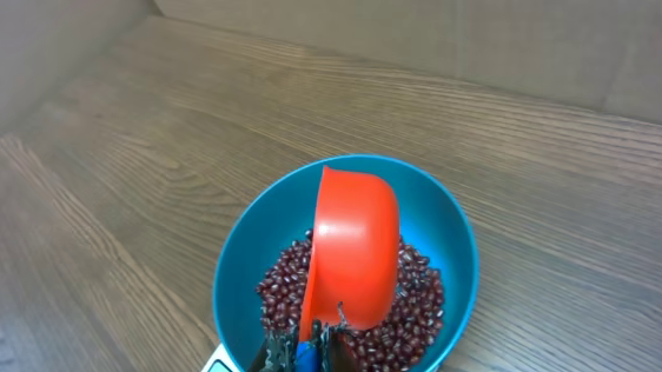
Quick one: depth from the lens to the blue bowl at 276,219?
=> around 29.9 cm
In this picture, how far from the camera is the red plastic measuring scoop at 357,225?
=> around 12.6 cm
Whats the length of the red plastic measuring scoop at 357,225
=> around 5.2 cm
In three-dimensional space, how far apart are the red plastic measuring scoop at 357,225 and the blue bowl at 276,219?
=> around 17.8 cm
